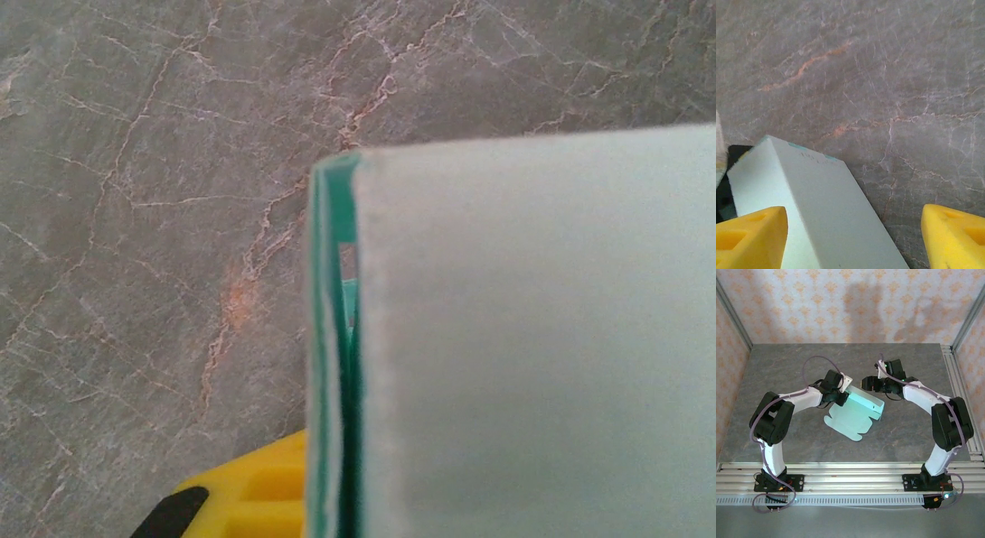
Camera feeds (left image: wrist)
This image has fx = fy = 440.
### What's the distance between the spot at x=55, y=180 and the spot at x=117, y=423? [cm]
~7.7 cm

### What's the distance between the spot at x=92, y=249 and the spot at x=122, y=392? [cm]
~4.4 cm

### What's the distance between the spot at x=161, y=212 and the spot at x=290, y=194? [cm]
~4.0 cm

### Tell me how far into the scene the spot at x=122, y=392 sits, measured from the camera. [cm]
Depth: 12.6 cm.

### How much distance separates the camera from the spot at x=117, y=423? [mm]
Close to 125 mm.

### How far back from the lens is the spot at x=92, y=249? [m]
0.133 m or so.

